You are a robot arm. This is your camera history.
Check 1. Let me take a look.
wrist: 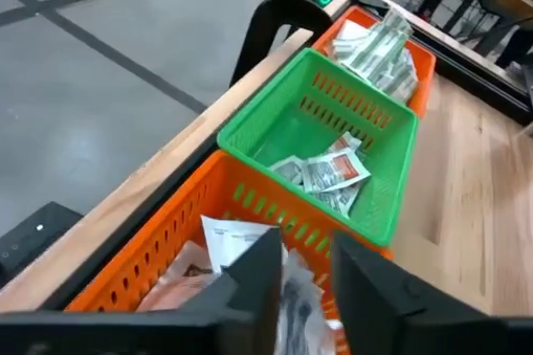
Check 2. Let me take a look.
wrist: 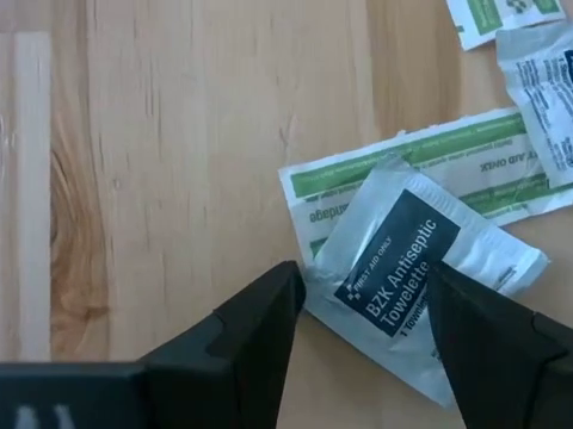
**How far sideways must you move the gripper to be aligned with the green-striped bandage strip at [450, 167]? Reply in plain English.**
The left/right gap between the gripper fingers and the green-striped bandage strip at [450, 167] measures 27 mm to the right.

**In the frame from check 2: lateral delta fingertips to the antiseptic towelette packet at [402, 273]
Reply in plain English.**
Seen from the wrist camera, the antiseptic towelette packet at [402, 273] is offset from the fingertips by 11 mm to the right.

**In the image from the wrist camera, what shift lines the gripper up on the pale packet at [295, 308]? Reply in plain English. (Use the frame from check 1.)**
In the plane perpendicular to the gripper's axis, the tool must move to align with the pale packet at [295, 308] by 4 mm to the left and 41 mm down.

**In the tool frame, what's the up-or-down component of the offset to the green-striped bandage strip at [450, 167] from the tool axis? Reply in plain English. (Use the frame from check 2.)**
The gripper's vertical error to the green-striped bandage strip at [450, 167], expressed in its own frame, is 30 mm up.

